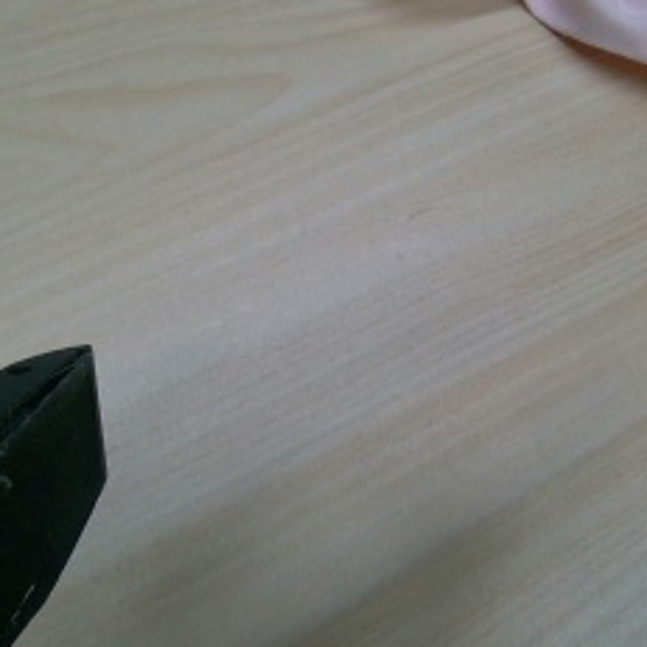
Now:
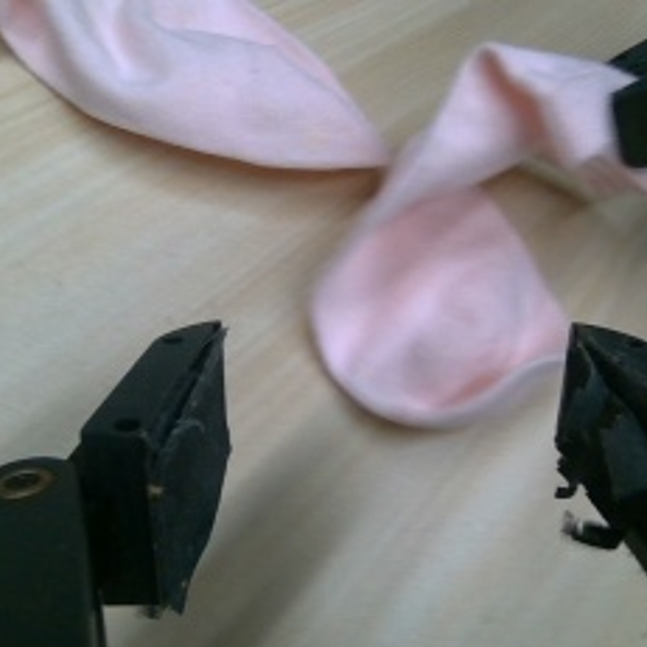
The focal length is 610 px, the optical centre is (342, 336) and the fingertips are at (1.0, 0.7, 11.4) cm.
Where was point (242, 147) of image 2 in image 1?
out of view
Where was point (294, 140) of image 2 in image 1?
out of view
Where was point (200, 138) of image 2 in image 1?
out of view
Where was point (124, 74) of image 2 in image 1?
[626, 10]
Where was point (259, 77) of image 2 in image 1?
out of view
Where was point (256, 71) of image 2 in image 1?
out of view
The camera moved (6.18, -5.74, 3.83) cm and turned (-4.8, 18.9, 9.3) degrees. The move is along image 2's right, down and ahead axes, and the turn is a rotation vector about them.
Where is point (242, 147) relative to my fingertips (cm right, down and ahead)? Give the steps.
Match in image 1: out of view, so can't triangulate
Depth by eye ≈ 15.9 cm
Right of the camera = (x − centre x) × depth ÷ focal length = (242 − 342) × 15.9 ÷ 610 = -2.6 cm
Down from the camera = (y − centre y) × depth ÷ focal length = (147 − 336) × 15.9 ÷ 610 = -4.9 cm
Offset = (right, down, depth) − fingertips = (-2.6, -4.9, 15.9) − (1.0, 0.7, 11.4) = (-3.6, -5.6, 4.5) cm
Would closing now pinch that exact spot? no
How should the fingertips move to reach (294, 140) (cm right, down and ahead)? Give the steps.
Match in image 1: out of view, so can't triangulate
Depth by eye ≈ 16.2 cm
Right of the camera = (x − centre x) × depth ÷ focal length = (294 − 342) × 16.2 ÷ 610 = -1.3 cm
Down from the camera = (y − centre y) × depth ÷ focal length = (140 − 336) × 16.2 ÷ 610 = -5.2 cm
Offset = (right, down, depth) − fingertips = (-1.3, -5.2, 16.2) − (1.0, 0.7, 11.4) = (-2.3, -5.9, 4.8) cm
Would closing now pinch that exact spot? no
